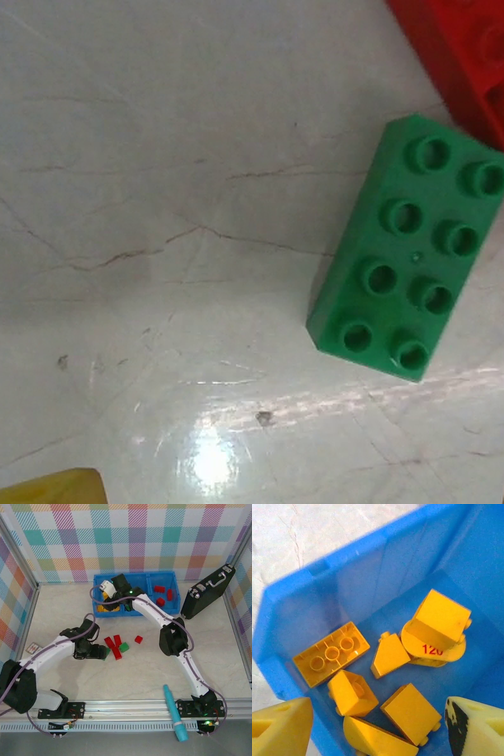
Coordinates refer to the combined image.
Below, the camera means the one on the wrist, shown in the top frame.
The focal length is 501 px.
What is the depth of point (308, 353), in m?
0.150
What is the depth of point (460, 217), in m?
0.126
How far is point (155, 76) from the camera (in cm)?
12.6
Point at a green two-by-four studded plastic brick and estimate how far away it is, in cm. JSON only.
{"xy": [413, 248], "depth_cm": 12.7}
